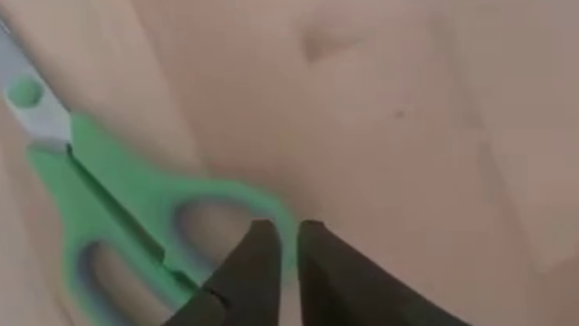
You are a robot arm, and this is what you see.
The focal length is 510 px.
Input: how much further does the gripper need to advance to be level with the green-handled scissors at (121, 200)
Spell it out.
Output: six centimetres
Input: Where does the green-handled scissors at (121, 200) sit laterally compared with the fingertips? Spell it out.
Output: left by five centimetres
